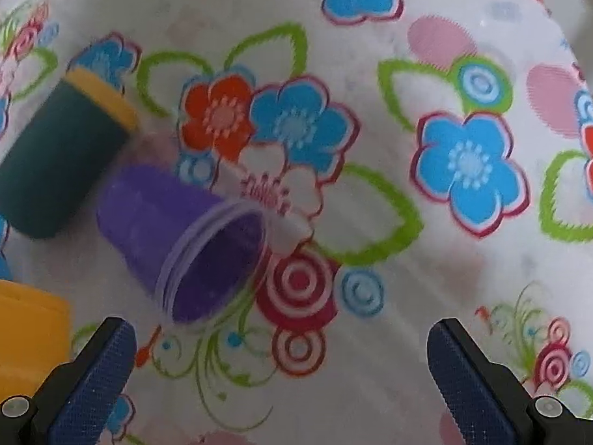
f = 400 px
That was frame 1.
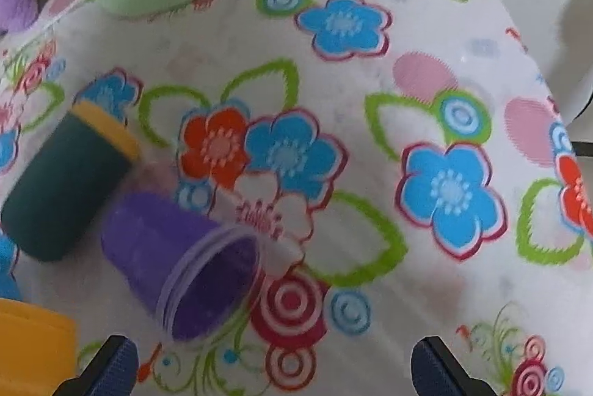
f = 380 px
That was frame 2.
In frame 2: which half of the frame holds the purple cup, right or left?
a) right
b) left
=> b)
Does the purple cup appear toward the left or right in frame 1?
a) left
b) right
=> a)
